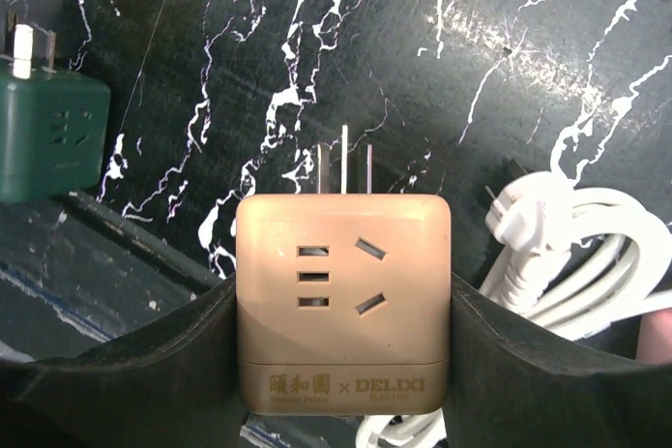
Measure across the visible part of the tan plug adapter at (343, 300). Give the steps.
True size ≈ 5.2 cm
Edge pixels: (343, 194), (343, 414)
Apparent size = 414 - 194 = 220 px
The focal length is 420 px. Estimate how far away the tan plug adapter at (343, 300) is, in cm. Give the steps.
Depth = focal length * true size / apparent size = 420 * 5.2 / 220 = 9.9 cm
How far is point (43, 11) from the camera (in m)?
0.219
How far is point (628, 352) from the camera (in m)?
0.202
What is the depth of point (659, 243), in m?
0.168
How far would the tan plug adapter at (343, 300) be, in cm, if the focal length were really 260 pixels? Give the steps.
Depth = focal length * true size / apparent size = 260 * 5.2 / 220 = 6.1 cm
